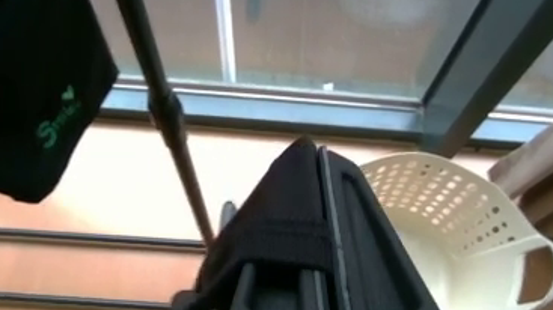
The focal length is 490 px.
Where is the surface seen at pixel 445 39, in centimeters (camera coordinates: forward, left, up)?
(117.2, -39.9, 27.0)

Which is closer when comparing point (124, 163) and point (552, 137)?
point (552, 137)

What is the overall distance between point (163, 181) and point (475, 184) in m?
0.79

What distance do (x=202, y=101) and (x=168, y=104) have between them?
944 millimetres

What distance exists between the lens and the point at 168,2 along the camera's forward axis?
45.32 inches

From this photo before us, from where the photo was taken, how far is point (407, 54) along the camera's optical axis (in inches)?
48.88

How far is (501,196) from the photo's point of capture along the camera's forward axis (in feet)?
3.24

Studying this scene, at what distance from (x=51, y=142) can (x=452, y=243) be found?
923 millimetres

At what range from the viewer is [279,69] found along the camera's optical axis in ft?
4.42

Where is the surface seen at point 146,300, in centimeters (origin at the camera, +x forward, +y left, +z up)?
(117.7, 31.8, -35.8)

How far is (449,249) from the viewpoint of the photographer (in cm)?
119.8

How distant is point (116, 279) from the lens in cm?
120.2

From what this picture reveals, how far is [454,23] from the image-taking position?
1.12 meters

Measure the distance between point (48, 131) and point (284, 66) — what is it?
2.485 feet

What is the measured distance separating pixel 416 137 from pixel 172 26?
0.72m

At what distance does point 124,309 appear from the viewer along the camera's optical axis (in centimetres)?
116.8

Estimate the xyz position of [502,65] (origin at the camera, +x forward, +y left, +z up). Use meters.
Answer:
(0.918, -0.421, 0.165)

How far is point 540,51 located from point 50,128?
812 mm

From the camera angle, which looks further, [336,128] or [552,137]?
[336,128]

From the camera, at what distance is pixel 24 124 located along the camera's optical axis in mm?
648
